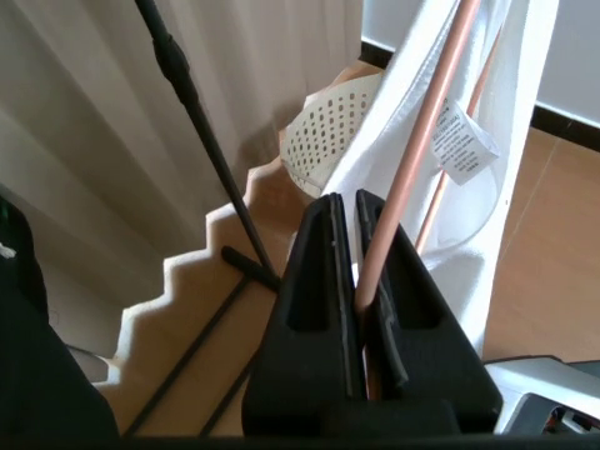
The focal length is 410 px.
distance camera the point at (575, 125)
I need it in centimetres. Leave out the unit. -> 126.1
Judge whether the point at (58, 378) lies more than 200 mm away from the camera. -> Yes
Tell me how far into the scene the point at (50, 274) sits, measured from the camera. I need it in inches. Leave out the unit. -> 33.4
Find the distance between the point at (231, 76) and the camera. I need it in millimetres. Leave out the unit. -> 1035
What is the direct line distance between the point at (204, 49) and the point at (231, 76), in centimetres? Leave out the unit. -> 12.8
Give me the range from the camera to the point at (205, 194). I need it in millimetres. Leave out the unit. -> 1218
